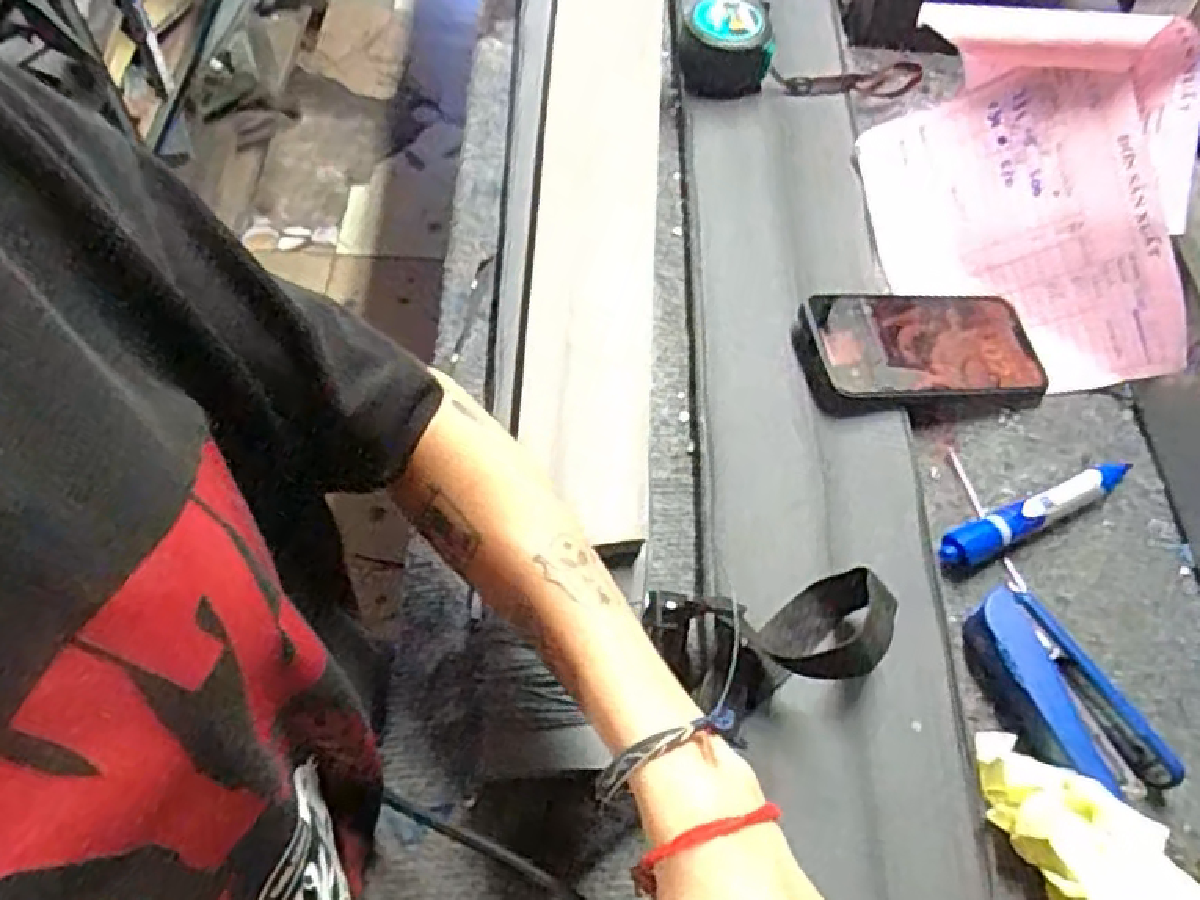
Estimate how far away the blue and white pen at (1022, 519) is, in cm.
47.5
